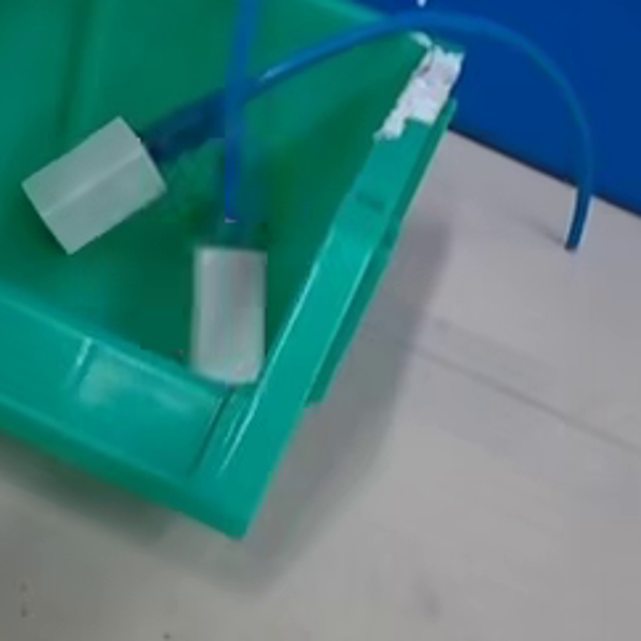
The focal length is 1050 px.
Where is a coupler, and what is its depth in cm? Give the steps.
Location: (94, 186)
Edge pixels: (44, 220), (147, 151)
Span in the image = sqrt((147 - 44)^2 + (220 - 151)^2) = 124 px
Physical span: about 3.1 cm
Distance from the camera = focal length * physical span / span in the image = 1050 * 3.1 / 124 = 26.2 cm
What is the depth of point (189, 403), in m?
0.194
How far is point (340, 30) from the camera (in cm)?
26.1
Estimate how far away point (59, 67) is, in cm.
26.9
